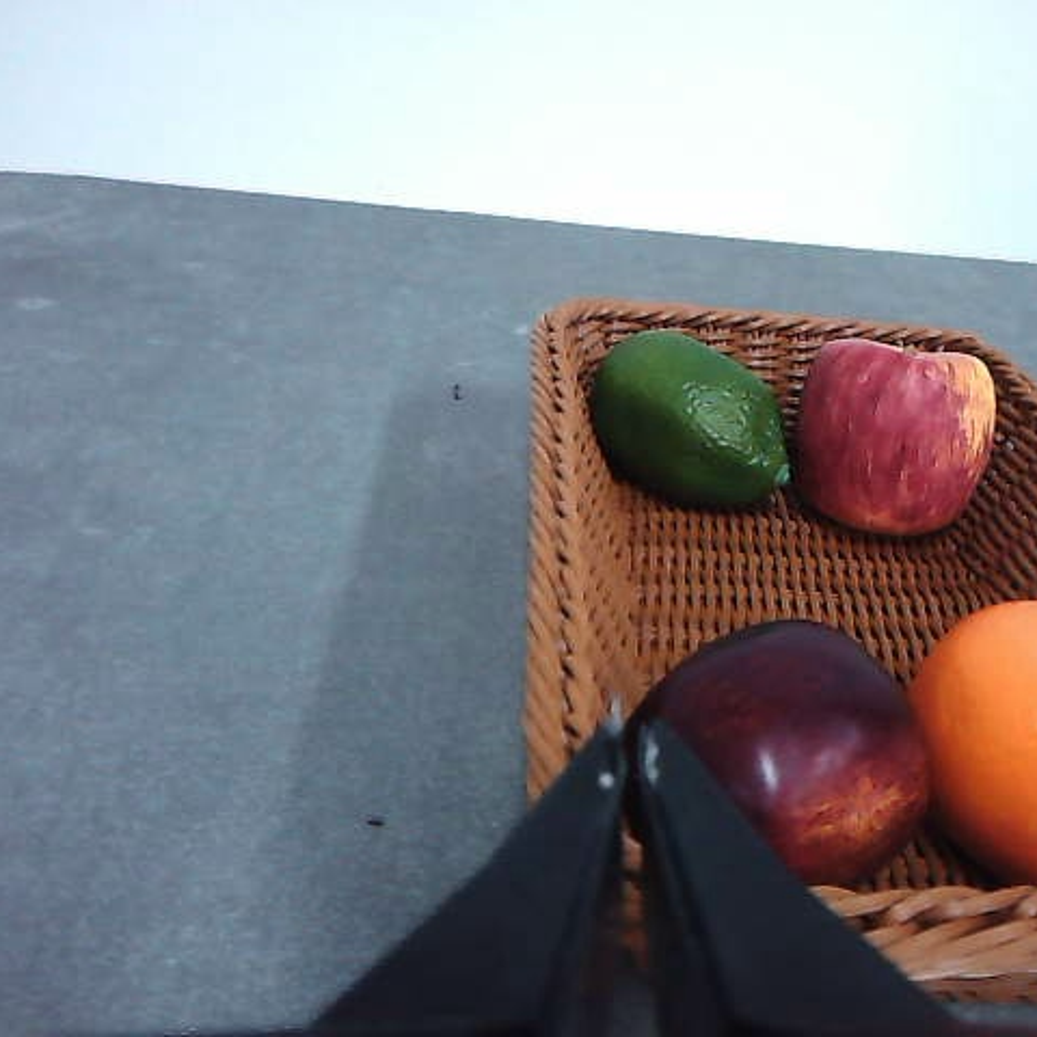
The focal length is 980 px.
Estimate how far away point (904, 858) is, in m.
0.25
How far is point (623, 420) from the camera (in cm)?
36.3
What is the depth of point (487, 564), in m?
0.35
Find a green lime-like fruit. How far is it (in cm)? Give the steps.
Location: (688, 422)
Opposite edges: (596, 372), (787, 478)
Size in pixels = √((787 − 596)² + (478 − 372)²) = 218 px
Real size ≈ 8.1 cm
Depth = focal length × real size ÷ size in pixels = 980 × 8.1 ÷ 218 = 36.4 cm
